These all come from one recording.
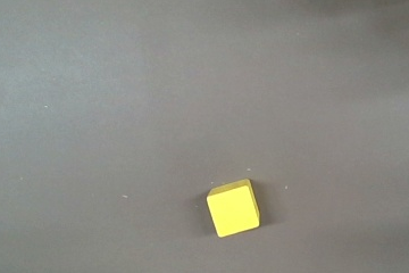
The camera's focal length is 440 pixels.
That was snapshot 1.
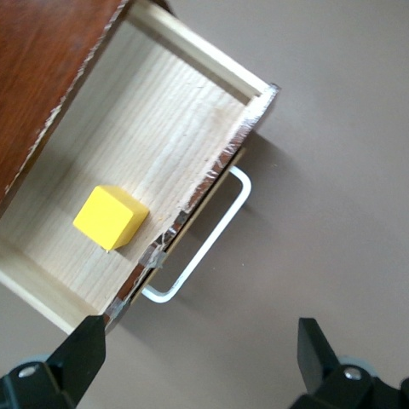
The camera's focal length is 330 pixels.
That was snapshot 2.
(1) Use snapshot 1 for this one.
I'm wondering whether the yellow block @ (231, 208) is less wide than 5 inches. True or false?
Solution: True.
